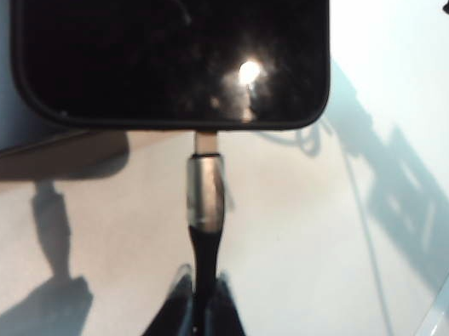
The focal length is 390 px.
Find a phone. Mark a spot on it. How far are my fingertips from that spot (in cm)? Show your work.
Where the fingertips would meet: at (202, 287), depth ~ 9.5 cm
Phone: at (169, 22), depth ~ 9.5 cm
Ahead = object depth - fingertip depth = 9.5 - 9.5 = 0.0 cm
Right of the fingertips ~ -0.8 cm
Down from the fingertips ~ -6.5 cm
Straight-line distance = sqrt(ahead**2 + right**2 + down**2) = sqrt(0.0**2 + (-0.8)**2 + (-6.5)**2) = 6.5 cm
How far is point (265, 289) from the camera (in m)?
0.199
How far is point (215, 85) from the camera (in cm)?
9.8
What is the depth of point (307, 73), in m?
0.106
